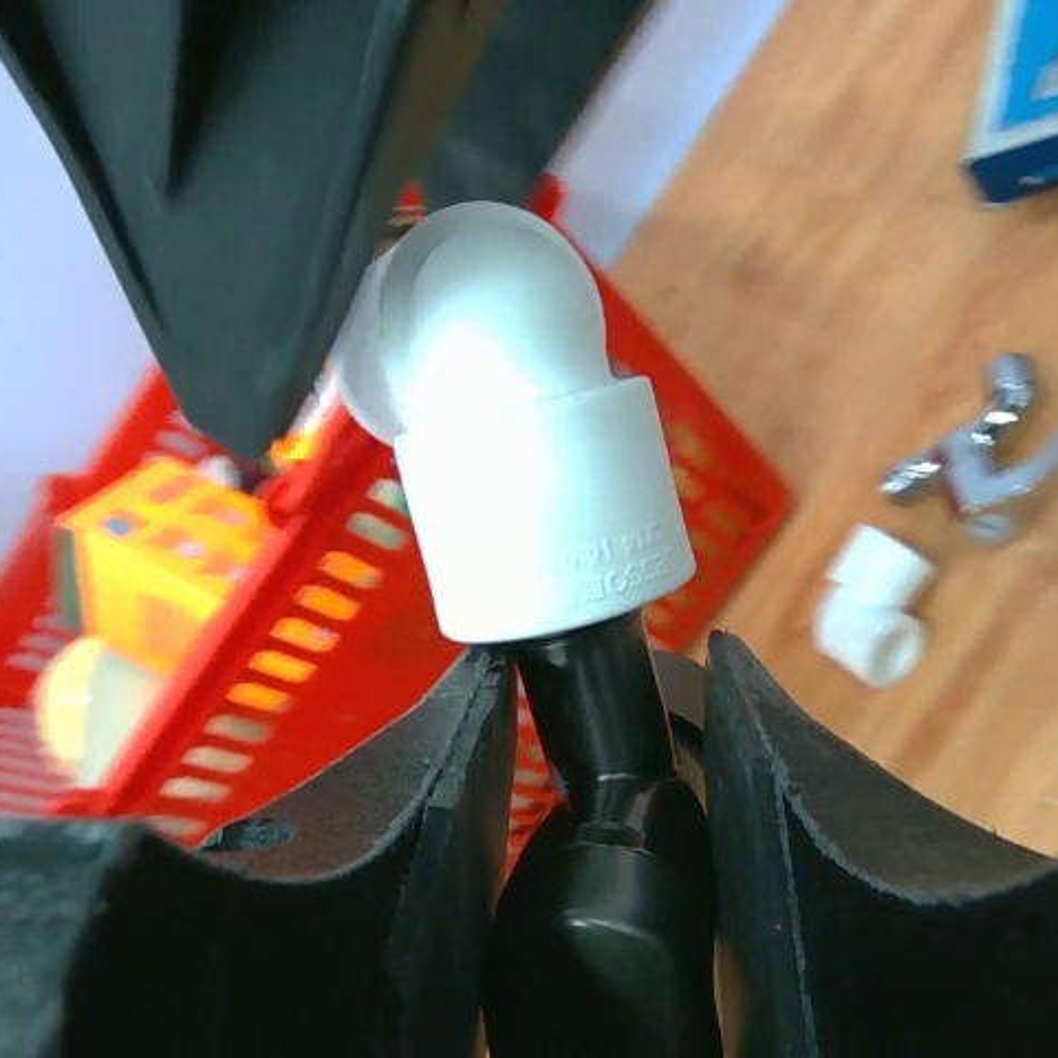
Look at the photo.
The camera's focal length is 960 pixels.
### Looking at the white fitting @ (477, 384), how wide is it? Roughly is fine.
About 3 cm, judging by the image.

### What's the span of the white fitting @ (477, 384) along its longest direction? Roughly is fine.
About 6 cm, I think.

